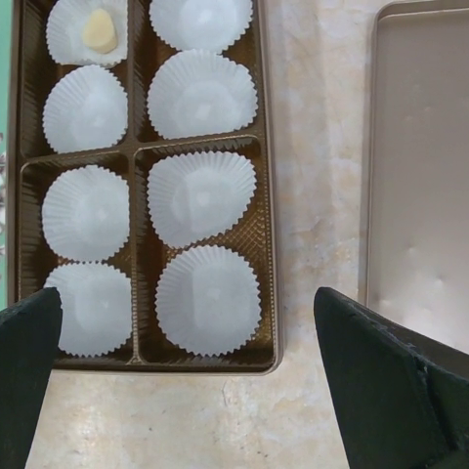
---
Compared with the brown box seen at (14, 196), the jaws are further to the right in the image.
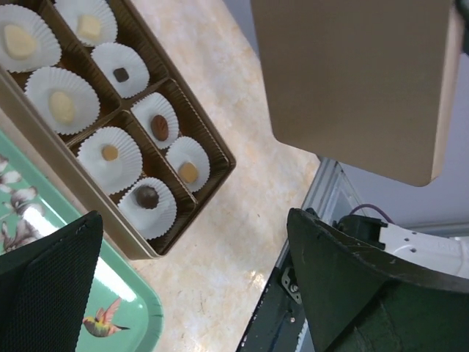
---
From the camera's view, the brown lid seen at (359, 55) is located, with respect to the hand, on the right.
